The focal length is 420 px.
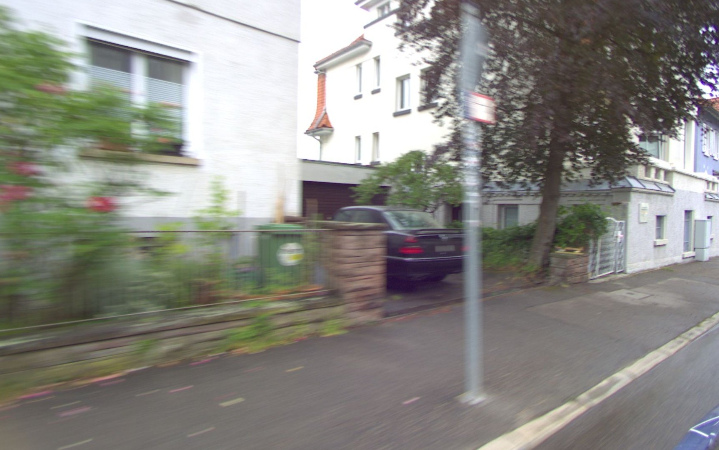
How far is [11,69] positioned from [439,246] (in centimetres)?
567

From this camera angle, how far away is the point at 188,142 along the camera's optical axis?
676cm

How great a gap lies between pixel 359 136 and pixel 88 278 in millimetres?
16667

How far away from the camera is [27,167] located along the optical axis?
3.82 meters

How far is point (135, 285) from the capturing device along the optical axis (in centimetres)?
418

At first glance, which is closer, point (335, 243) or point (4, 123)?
point (4, 123)

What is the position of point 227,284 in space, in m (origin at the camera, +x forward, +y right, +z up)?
(4.87, -1.53, -0.66)

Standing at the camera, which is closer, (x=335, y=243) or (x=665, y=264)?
(x=335, y=243)

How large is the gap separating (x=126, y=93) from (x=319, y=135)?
61.2 ft

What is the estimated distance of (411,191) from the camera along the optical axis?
10.3 meters

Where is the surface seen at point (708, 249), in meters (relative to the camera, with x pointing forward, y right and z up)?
(14.17, 12.10, -0.83)

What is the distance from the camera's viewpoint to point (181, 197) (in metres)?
6.54

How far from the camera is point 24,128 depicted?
337cm

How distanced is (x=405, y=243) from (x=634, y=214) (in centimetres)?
718

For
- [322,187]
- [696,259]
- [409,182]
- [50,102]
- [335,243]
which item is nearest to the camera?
[50,102]

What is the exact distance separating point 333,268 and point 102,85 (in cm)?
287

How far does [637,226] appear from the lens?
34.5ft

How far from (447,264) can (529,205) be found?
670 centimetres

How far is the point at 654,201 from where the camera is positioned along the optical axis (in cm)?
1126

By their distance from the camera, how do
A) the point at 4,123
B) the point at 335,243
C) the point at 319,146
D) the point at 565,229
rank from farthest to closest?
the point at 319,146, the point at 565,229, the point at 335,243, the point at 4,123

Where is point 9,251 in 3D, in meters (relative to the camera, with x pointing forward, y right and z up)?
(3.16, -2.60, -0.19)

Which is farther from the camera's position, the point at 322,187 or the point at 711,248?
the point at 711,248

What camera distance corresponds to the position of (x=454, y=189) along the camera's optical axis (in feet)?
34.1
